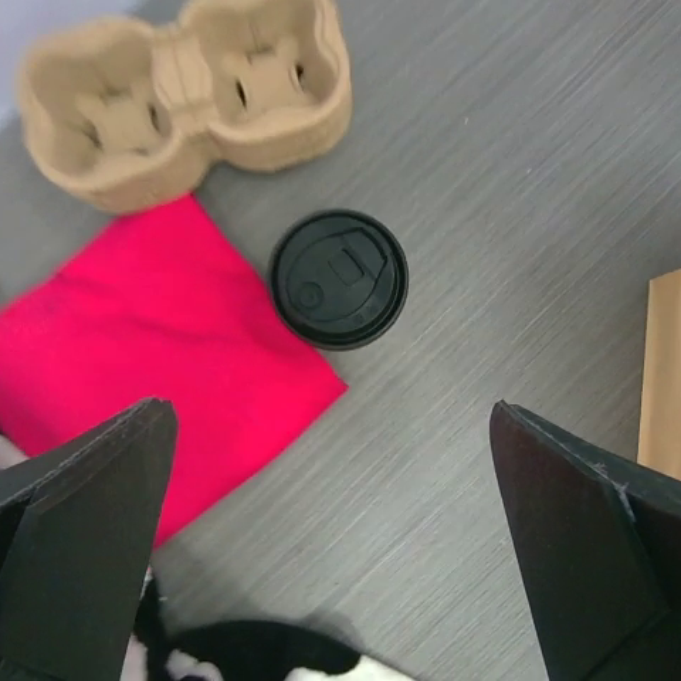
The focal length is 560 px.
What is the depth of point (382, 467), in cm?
43.0
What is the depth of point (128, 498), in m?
0.115
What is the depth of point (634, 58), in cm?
44.3
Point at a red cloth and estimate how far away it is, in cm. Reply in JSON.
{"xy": [159, 312], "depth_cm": 42.1}
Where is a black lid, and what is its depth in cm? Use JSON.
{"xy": [338, 277], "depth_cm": 33.8}
